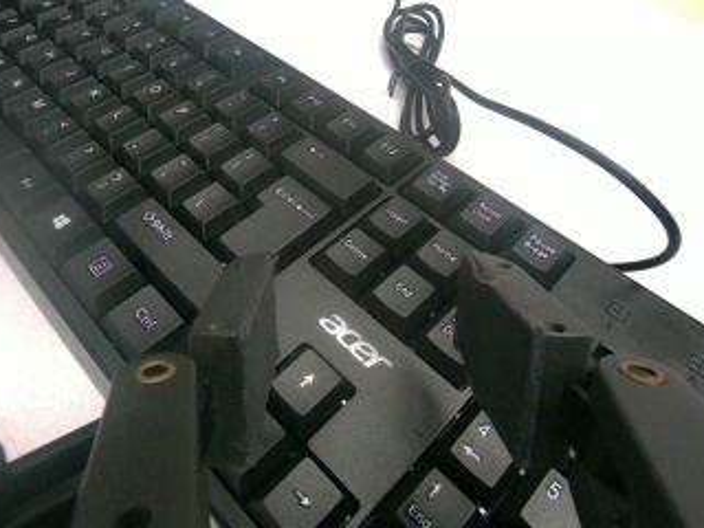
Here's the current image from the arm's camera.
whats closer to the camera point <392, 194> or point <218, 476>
Point <218, 476>
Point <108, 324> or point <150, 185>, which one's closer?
Point <108, 324>
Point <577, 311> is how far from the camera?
About 0.140 m
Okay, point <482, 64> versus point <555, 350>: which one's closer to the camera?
Point <555, 350>
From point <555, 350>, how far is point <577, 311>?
About 0.078 m
